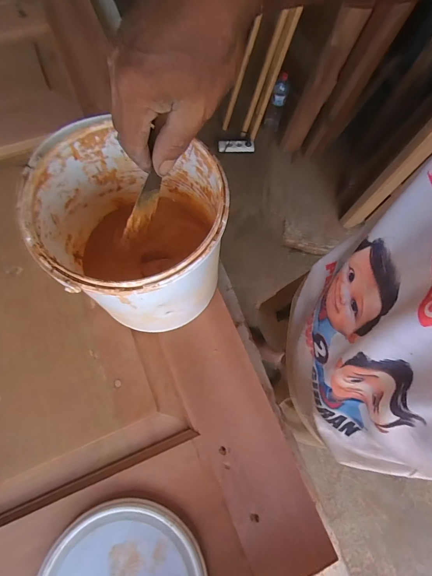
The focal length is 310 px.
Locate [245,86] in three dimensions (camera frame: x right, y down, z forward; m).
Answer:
(0.143, -0.969, 1.465)

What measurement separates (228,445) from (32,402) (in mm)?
255

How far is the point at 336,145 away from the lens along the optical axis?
1.66m

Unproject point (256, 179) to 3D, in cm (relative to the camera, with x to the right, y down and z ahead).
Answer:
(22.2, -59.3, 166.2)

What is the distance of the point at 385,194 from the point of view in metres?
1.30

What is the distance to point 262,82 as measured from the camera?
1472mm

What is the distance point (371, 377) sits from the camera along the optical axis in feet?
1.03

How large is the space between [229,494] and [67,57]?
0.79 metres

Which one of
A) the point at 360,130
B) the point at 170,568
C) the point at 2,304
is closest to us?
the point at 170,568

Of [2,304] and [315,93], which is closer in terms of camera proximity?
[2,304]

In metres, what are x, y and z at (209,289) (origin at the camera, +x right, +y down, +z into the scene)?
(-0.009, 0.003, 0.437)

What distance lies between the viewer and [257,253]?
1431mm

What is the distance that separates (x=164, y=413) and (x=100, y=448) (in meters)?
0.09

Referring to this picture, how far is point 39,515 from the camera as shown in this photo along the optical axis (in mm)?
349

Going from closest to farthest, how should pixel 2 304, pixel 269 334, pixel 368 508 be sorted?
pixel 2 304, pixel 269 334, pixel 368 508

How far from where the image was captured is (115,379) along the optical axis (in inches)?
15.95

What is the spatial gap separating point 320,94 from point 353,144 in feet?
1.06

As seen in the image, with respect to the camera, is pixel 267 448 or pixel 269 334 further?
pixel 269 334

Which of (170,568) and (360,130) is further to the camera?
(360,130)

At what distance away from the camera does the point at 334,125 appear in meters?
1.55

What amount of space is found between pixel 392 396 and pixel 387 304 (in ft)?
0.28

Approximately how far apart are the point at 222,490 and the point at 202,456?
0.140ft

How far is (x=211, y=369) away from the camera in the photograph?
40.7 cm
